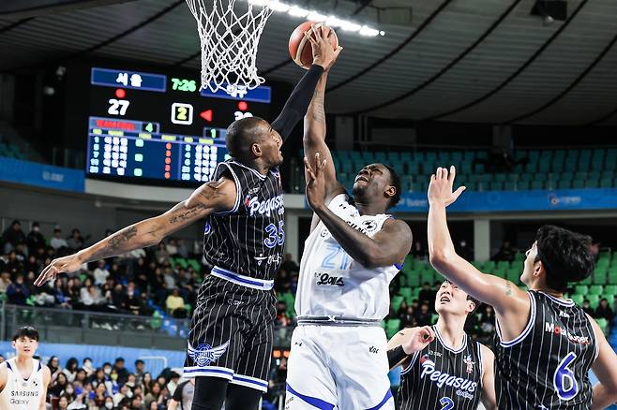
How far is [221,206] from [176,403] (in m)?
5.52

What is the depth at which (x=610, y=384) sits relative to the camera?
5.16 meters

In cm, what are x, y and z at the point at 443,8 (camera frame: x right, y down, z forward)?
(337, -488, 2438)

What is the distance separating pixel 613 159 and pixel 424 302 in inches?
428

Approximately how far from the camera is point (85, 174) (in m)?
24.2

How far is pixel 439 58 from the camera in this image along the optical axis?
27.2 meters

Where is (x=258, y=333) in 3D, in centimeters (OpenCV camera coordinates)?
(-30, 77, 585)

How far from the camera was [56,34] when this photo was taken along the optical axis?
24.3m

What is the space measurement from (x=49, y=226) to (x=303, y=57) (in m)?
22.2

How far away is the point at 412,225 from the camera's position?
3266cm

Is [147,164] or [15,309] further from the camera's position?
[147,164]

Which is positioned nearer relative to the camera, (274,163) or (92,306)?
(274,163)

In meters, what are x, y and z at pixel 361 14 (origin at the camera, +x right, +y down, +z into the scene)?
(1.33, -4.80, 24.66)

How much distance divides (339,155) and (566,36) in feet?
26.4

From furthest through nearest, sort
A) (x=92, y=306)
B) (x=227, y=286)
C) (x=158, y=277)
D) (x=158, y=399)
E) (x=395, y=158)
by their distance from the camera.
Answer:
(x=395, y=158)
(x=158, y=277)
(x=92, y=306)
(x=158, y=399)
(x=227, y=286)

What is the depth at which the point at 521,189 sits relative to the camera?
2969 centimetres

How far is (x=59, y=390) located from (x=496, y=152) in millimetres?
19090

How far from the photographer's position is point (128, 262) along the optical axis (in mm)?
24469

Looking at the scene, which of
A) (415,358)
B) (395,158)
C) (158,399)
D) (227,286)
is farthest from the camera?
(395,158)

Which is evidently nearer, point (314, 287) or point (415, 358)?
point (314, 287)

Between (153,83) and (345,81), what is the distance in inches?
348

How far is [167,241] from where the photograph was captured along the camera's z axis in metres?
27.7

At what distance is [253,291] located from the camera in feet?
19.1
